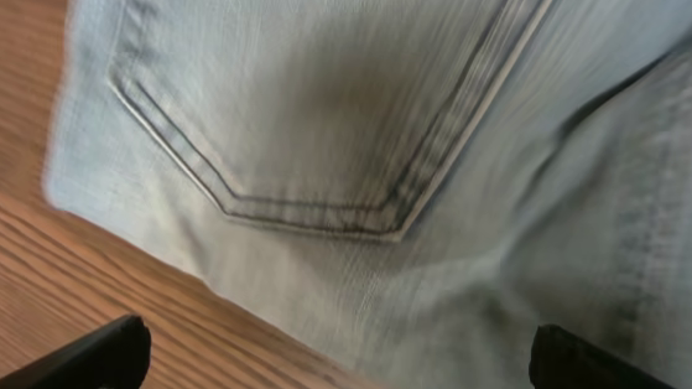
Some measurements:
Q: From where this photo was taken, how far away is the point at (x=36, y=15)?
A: about 0.201 metres
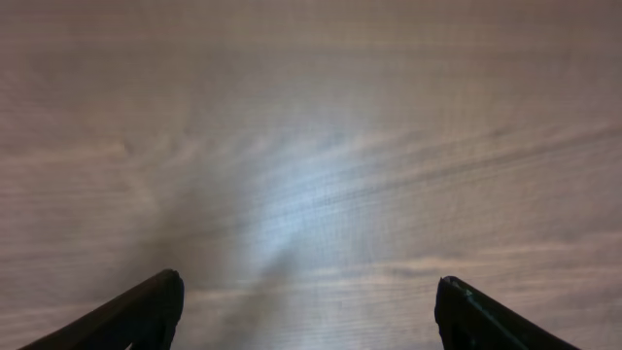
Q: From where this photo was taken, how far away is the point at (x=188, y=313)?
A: about 0.243 metres
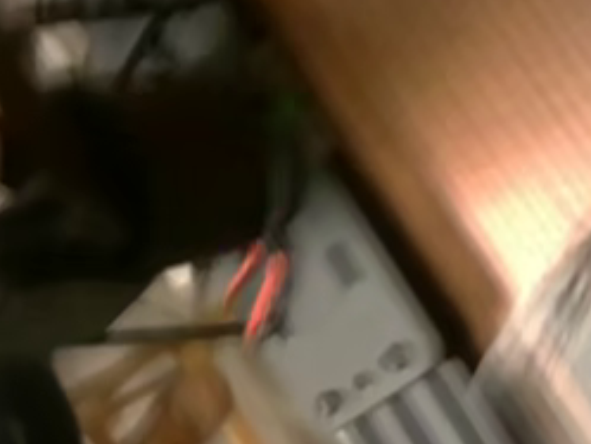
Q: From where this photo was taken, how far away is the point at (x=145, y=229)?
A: about 0.242 metres
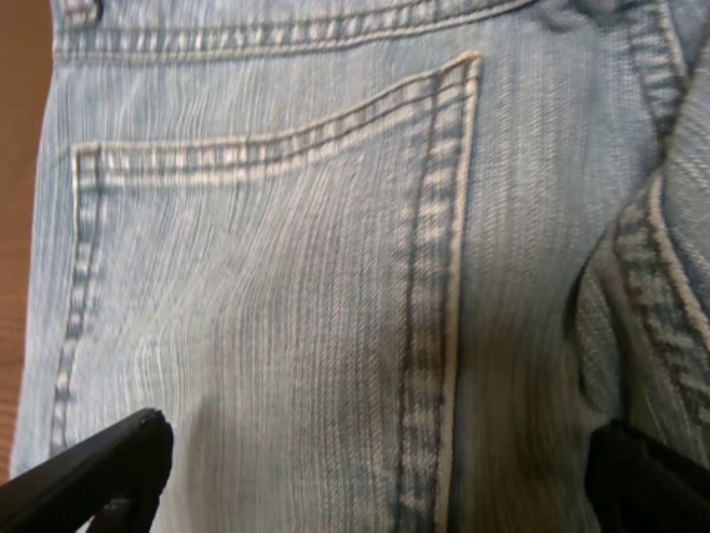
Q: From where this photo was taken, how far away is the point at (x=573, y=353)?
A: about 0.107 metres
